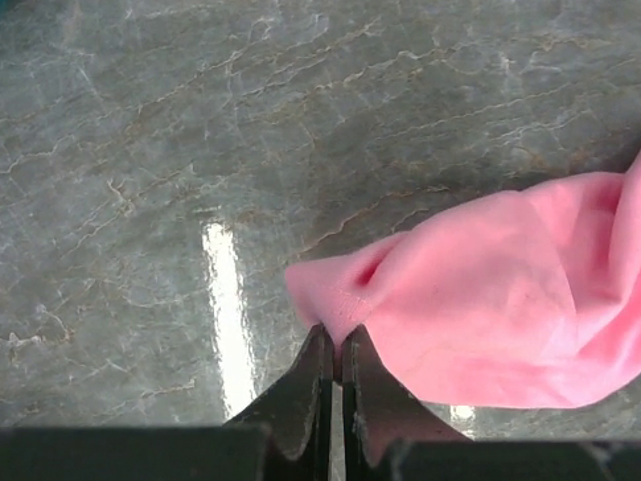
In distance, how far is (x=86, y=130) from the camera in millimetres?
312

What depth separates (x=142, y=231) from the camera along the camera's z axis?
319 millimetres

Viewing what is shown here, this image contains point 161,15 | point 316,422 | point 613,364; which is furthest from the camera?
point 161,15

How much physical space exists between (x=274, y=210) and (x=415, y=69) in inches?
4.79

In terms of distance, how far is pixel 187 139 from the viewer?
315 mm

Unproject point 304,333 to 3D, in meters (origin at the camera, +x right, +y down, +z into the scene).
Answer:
(-0.010, 0.059, 0.328)

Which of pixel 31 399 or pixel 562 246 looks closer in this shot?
pixel 562 246

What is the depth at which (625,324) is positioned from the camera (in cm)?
27.0

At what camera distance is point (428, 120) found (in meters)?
0.320

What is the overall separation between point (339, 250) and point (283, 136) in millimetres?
77

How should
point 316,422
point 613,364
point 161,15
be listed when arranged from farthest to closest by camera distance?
point 161,15 → point 613,364 → point 316,422

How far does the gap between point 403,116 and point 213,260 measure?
0.480ft

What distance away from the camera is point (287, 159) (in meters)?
0.319

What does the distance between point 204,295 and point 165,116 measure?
0.357 ft

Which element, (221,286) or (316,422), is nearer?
(316,422)

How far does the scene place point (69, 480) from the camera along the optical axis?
0.032 m

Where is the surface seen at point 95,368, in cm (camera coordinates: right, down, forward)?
(-14.0, 8.0, 32.4)

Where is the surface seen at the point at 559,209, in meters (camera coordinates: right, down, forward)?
(0.133, -0.017, 0.281)

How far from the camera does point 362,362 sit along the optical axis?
10.7 cm

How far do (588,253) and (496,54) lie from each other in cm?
13.4

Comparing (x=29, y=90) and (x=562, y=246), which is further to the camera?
(x=29, y=90)

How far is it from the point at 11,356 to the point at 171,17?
0.740 feet

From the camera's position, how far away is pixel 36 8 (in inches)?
12.05
